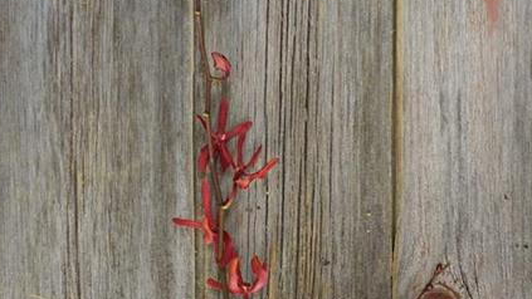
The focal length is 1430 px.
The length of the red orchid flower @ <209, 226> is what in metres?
Approximately 0.063 m.

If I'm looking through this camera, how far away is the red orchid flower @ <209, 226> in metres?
About 1.046 m.

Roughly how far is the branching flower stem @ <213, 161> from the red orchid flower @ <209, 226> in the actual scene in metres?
Approximately 0.051 m.

